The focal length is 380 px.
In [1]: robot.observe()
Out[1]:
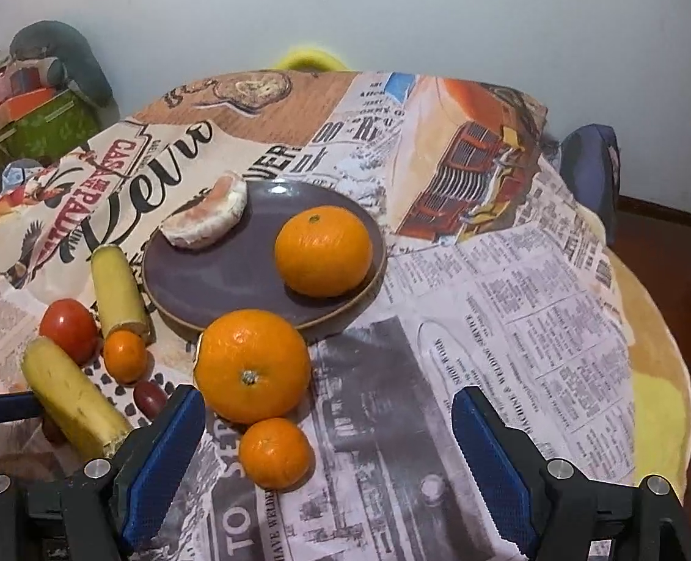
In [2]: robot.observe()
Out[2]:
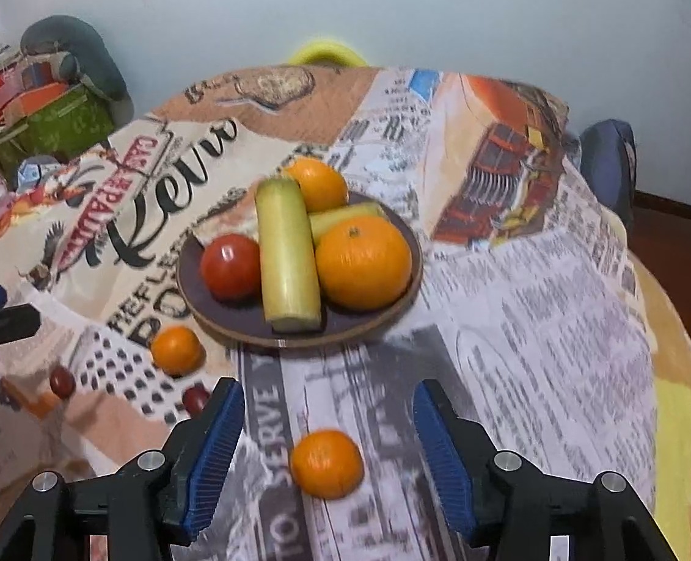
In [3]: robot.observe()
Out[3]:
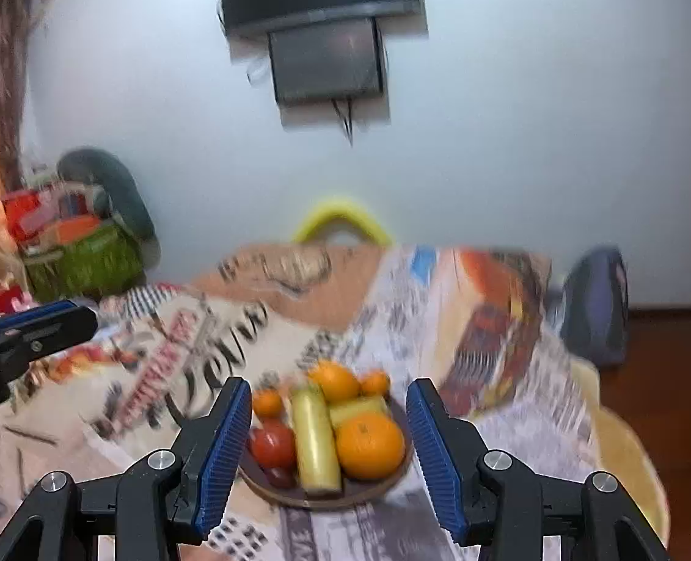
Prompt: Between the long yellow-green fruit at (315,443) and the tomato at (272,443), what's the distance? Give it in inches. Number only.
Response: 1.7

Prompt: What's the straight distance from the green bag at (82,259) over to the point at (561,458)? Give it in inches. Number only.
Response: 66.2

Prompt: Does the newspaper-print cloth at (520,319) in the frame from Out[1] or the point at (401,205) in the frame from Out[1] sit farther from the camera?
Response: point at (401,205) in the frame from Out[1]

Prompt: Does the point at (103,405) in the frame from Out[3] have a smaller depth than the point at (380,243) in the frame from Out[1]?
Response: no

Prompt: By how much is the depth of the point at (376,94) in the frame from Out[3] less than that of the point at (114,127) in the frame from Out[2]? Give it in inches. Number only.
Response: 8.3

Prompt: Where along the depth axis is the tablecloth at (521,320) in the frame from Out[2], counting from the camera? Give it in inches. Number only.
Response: 10.0

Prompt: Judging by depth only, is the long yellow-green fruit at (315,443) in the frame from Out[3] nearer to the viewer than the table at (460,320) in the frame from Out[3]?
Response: yes

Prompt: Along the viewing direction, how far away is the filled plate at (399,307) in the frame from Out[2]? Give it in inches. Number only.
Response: 10.0

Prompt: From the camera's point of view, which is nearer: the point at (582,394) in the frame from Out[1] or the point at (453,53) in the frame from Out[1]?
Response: point at (582,394) in the frame from Out[1]

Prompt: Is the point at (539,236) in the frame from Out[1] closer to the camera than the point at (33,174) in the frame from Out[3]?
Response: yes

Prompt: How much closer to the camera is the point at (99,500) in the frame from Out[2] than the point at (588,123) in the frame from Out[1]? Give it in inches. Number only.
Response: 44.1

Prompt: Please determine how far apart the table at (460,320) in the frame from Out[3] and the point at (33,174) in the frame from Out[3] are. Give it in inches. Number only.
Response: 84.5

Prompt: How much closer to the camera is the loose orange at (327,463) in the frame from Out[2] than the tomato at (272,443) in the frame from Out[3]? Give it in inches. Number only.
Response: 6.3

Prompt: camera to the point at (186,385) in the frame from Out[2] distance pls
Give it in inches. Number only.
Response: 8.9

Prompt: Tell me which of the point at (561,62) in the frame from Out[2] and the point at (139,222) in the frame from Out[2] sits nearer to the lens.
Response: point at (139,222) in the frame from Out[2]

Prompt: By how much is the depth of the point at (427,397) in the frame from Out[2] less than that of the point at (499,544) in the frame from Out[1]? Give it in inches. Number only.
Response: 1.5

